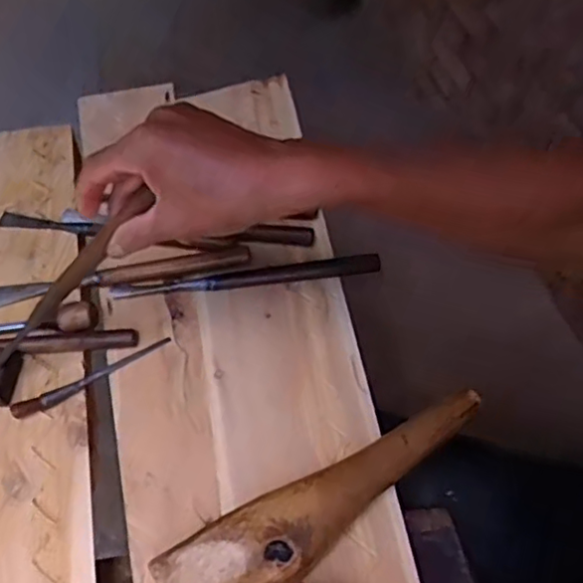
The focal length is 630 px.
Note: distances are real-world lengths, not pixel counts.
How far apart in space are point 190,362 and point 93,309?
0.103 metres

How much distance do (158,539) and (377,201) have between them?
301 mm

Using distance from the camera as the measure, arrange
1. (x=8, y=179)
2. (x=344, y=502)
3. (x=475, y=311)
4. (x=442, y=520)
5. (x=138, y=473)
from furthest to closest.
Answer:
(x=475, y=311), (x=8, y=179), (x=442, y=520), (x=138, y=473), (x=344, y=502)

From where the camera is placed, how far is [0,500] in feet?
1.615

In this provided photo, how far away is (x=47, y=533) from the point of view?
0.477 meters

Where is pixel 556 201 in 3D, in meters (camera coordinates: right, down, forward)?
(0.168, -0.058, 0.416)

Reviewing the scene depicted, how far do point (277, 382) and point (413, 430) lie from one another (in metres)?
0.125

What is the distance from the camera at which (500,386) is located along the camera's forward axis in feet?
4.448

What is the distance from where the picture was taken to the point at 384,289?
1.326 meters

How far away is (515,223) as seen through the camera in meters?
0.426

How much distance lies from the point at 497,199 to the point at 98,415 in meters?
0.360

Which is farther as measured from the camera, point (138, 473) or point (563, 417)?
point (563, 417)

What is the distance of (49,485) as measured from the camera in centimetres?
49.8

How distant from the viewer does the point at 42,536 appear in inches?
18.74

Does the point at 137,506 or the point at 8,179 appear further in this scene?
the point at 8,179

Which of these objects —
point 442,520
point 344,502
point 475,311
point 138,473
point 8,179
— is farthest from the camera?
point 475,311

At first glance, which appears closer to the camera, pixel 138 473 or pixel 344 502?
pixel 344 502

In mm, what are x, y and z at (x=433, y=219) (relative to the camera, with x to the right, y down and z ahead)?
(93, -48, 424)

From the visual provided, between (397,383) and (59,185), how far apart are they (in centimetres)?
94.3

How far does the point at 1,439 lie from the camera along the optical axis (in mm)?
520

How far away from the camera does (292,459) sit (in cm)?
51.6

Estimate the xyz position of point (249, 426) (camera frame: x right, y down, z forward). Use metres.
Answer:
(-0.036, 0.113, 0.533)

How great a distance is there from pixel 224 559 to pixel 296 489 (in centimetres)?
7.0
